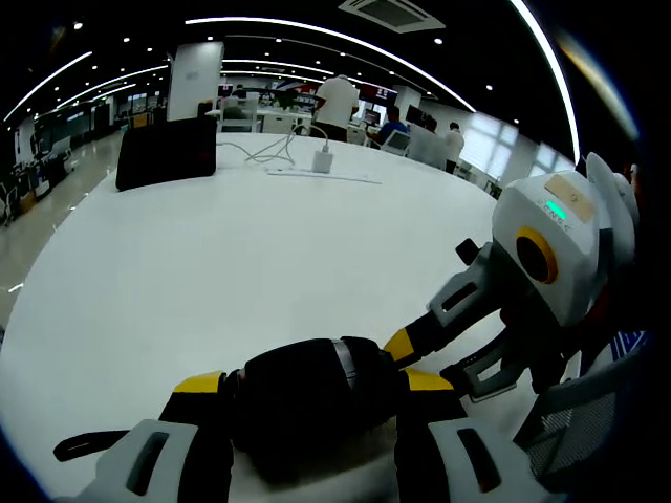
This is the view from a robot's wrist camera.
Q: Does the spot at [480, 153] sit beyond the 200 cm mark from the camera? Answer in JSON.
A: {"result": true}
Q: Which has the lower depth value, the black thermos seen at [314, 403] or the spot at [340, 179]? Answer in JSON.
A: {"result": "black thermos seen at [314, 403]"}
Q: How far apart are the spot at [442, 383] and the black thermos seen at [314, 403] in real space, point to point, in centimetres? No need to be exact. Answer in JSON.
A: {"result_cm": 6}
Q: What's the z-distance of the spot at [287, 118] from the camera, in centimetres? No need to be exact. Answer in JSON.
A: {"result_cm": 278}
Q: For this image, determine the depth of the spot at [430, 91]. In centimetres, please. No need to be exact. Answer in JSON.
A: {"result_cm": 431}
